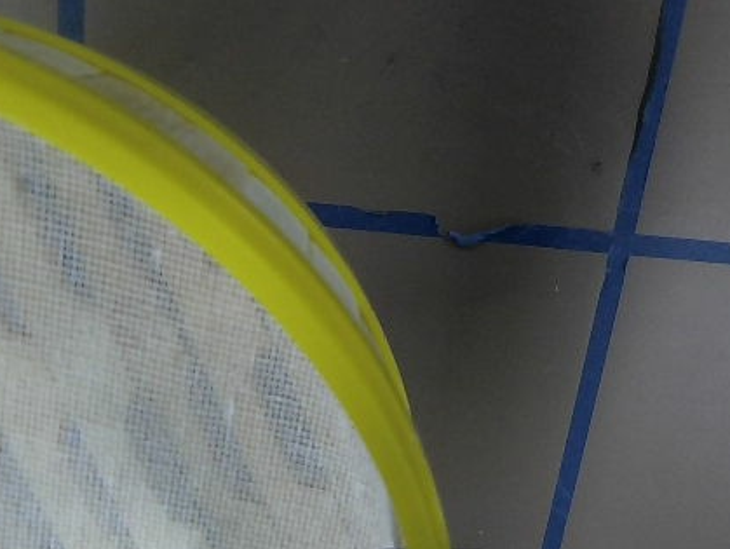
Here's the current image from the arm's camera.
Point x=155, y=114 is at a depth of 13.3 cm.
Measured point to point, point x=706, y=0 and point x=706, y=65 are 2.6 cm apart.
From the viewpoint of this photo, point x=549, y=232 is 35.4 cm away.
From the viewpoint of this photo, point x=500, y=471 is 38.9 cm away.
Weighing point x=279, y=255 against point x=328, y=218 for camera distance, the nearer is point x=279, y=255.
The camera is separated from point x=706, y=0 by 33.1 cm.
The distance between the camera and point x=706, y=65 comes out to 33.9 cm.
The 3D distance between point x=279, y=255 and point x=328, y=218 comes to 22.0 cm.
